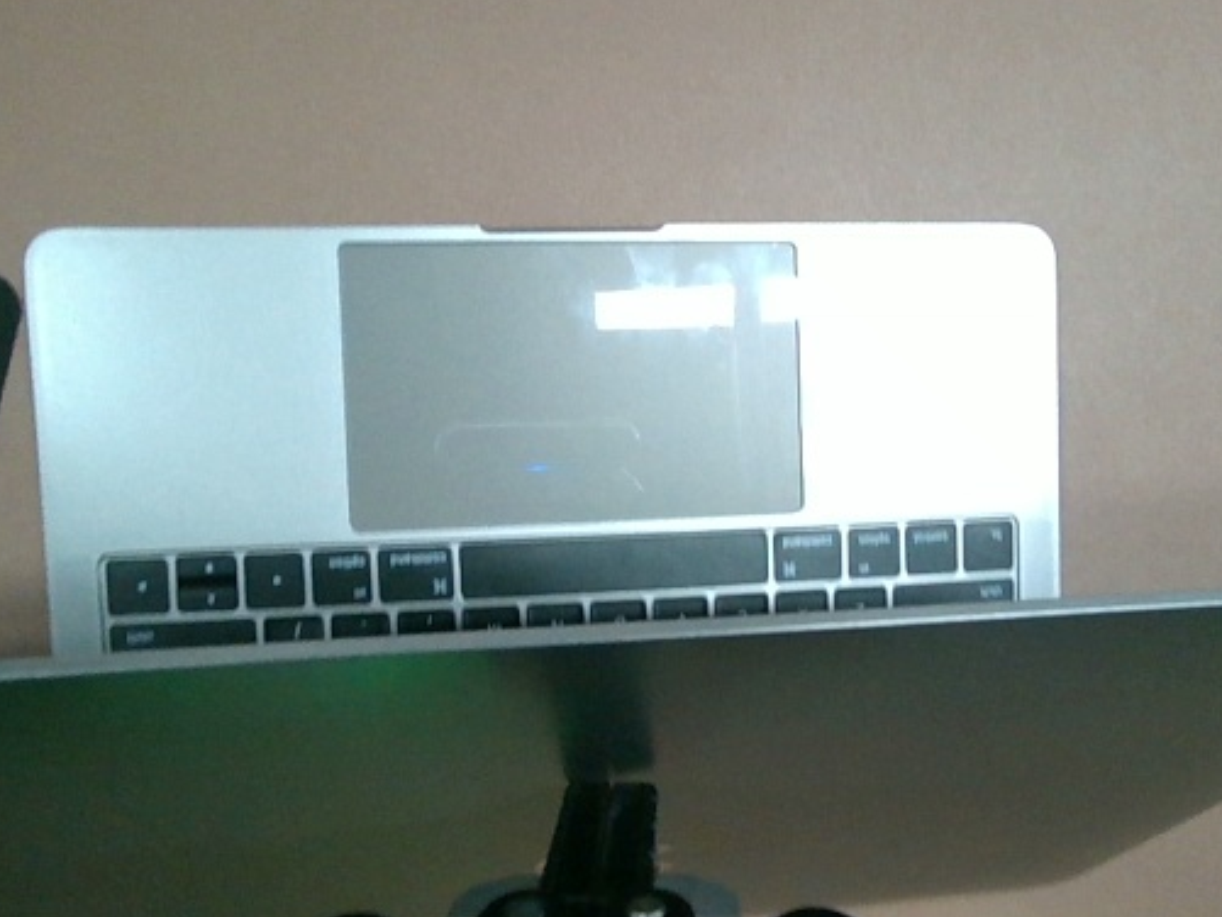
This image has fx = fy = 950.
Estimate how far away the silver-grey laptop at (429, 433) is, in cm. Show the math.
Real size ~ 30.2 cm
Edge pixels: (40, 443), (1057, 419)
Size in pixels = sqrt((1057 - 40)**2 + (443 - 419)**2) = 1017 px
Distance = focal length * real size / size in pixels = 950 * 30.2 / 1017 = 28.2 cm
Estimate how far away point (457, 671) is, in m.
0.134
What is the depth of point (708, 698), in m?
0.153
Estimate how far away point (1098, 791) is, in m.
0.249
